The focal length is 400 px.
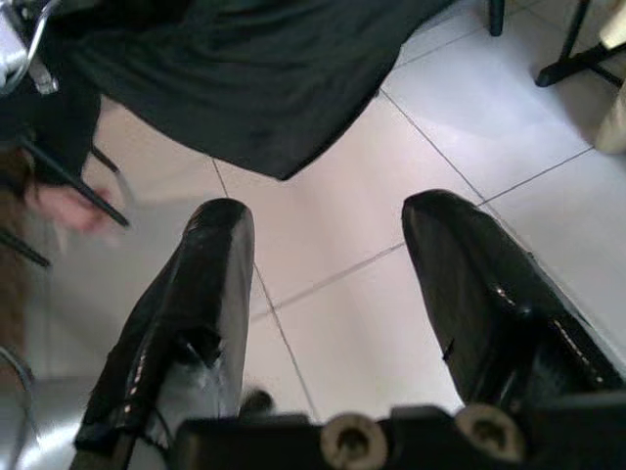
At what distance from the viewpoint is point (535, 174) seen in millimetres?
909

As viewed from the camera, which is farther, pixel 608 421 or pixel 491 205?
pixel 491 205

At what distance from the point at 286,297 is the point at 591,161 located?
2.587ft

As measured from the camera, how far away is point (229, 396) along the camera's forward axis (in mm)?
72

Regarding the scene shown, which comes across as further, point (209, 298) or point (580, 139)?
point (580, 139)

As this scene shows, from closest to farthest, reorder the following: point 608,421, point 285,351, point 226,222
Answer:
1. point 608,421
2. point 226,222
3. point 285,351

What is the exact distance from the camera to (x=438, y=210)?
0.265 feet

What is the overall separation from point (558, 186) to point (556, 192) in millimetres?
17

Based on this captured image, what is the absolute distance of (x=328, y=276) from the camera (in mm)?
924

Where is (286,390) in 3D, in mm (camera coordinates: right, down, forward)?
(-47, 344, 820)

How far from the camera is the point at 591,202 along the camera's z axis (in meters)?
0.857

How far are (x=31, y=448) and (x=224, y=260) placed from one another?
304mm

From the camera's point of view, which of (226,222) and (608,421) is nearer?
(608,421)

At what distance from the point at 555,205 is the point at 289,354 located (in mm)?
692

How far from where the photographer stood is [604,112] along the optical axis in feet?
3.072

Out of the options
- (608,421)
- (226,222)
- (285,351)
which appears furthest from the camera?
(285,351)

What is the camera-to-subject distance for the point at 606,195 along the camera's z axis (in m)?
0.856

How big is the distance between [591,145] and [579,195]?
142 mm

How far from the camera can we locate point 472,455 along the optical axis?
4.8 centimetres

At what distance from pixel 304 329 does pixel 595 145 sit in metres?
0.814

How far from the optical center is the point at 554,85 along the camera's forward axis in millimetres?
1006

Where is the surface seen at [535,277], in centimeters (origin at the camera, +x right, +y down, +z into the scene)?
(3.8, 0.8, 6.4)

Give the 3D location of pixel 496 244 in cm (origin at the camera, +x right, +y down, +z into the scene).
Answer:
(3.3, 0.3, 6.8)
